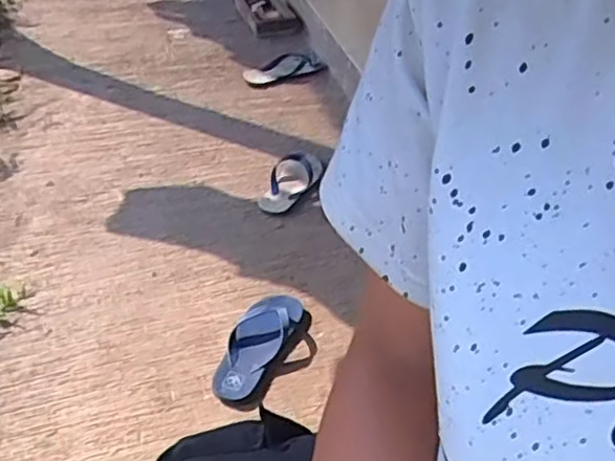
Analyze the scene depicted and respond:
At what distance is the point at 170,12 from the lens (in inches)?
98.37

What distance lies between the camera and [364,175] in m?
0.347

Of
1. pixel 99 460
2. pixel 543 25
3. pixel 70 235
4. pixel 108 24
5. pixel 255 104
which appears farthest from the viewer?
pixel 108 24

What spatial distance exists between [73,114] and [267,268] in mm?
868

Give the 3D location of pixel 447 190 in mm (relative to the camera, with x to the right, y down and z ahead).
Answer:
(54, -15, 252)

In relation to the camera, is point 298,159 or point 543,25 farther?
point 298,159

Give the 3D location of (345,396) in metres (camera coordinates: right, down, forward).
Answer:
(0.024, 0.104, 0.412)

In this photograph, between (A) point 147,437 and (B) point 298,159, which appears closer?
(A) point 147,437

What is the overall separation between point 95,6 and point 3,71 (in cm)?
59.9

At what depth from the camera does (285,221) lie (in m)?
1.560

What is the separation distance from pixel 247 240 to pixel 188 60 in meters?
0.960

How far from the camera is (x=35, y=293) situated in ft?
4.613

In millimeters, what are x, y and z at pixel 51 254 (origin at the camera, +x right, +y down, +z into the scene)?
(-569, 53, 1492)

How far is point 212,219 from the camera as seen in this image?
1.586m

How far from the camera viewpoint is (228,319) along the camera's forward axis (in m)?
1.344

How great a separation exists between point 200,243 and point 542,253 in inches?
51.61

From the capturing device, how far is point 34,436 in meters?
1.153

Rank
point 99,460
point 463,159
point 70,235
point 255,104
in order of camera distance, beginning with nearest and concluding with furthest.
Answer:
point 463,159 → point 99,460 → point 70,235 → point 255,104

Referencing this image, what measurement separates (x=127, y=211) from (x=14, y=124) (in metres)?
0.546

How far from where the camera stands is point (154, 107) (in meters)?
1.988

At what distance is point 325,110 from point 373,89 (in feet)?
5.379

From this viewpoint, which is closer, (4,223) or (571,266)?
(571,266)

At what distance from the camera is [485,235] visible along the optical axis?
0.255 m
